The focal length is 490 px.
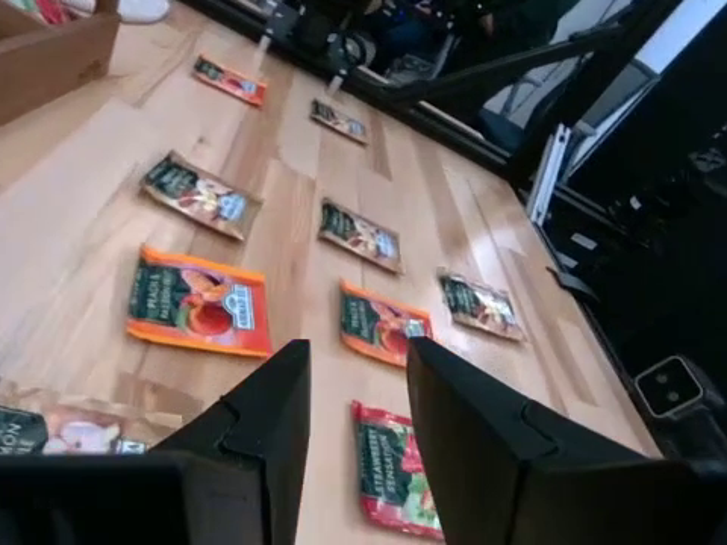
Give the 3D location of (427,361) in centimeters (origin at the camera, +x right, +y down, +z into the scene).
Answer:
(1.2, 1.7, 9.3)

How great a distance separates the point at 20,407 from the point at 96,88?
0.281 meters

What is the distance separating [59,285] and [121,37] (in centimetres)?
33.6

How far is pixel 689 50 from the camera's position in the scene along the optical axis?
100.25 inches

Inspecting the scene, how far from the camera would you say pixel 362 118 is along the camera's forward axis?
25.58 inches

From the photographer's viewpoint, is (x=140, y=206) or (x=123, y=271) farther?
(x=140, y=206)

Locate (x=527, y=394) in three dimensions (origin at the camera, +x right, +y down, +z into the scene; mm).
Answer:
(120, 90, 372)

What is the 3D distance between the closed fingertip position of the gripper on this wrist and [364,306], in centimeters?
22.5

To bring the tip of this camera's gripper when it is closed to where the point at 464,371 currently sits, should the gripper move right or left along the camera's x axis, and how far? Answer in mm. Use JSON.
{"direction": "right", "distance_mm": 18}

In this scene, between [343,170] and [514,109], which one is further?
[514,109]

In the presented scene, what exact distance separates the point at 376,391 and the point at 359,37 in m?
0.574

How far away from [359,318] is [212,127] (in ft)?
0.716

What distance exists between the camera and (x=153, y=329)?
227 mm

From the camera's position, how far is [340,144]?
542 millimetres

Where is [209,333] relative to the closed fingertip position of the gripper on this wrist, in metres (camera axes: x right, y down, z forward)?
(-0.078, 0.011, 0.133)

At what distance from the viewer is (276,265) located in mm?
321

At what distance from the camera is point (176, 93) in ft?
1.390

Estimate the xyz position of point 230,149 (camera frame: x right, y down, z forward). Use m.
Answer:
(-0.111, -0.103, 0.403)

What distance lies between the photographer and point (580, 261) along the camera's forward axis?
854 millimetres

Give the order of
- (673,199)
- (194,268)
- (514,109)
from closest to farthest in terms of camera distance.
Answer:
(194,268)
(673,199)
(514,109)

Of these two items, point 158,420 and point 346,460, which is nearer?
point 158,420

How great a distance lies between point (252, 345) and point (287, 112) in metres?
0.348

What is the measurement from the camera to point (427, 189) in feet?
1.909

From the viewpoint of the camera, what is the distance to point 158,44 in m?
0.479

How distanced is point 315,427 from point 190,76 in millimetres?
376

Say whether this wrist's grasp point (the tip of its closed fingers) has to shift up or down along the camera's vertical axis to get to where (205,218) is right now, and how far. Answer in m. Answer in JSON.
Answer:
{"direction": "up", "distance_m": 0.055}

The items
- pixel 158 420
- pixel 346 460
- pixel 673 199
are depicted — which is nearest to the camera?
pixel 158 420
